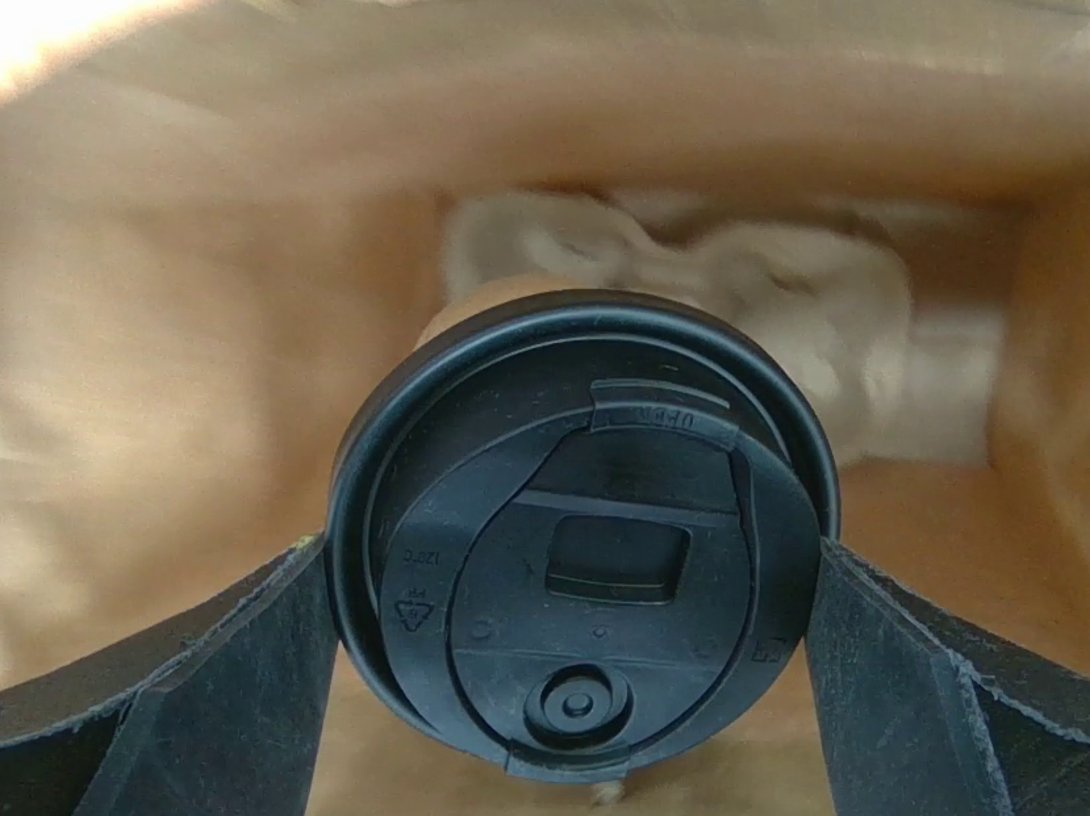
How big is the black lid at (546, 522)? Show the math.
Real span ≈ 7.5 cm
Opposite edges: (338, 456), (810, 607)
Span in pixels = √((810 - 338)² + (607 - 456)²) = 496 px
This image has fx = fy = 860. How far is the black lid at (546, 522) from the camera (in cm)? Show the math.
Depth = focal length · real span / span in pixels = 860 · 7.5 / 496 = 13.0 cm
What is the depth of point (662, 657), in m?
0.13
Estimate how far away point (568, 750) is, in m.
0.14
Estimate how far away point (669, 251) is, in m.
0.36
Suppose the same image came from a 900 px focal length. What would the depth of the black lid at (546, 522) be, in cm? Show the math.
Depth = focal length · real span / span in pixels = 900 · 7.5 / 496 = 13.6 cm
